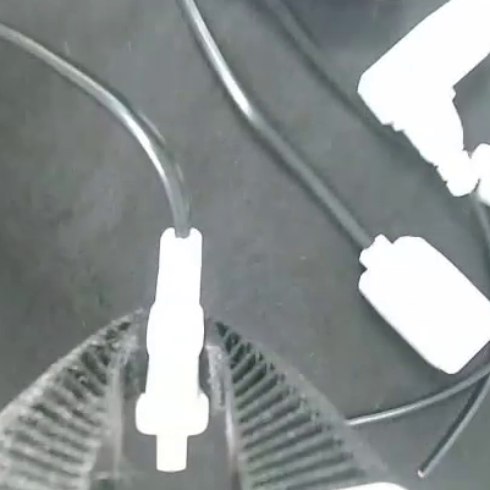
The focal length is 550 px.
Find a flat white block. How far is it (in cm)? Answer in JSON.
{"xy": [429, 301], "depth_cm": 20.7}
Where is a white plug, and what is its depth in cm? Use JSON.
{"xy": [175, 329], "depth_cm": 11.9}
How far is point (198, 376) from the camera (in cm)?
12.3
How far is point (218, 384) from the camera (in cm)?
11.2
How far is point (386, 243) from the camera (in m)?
0.221
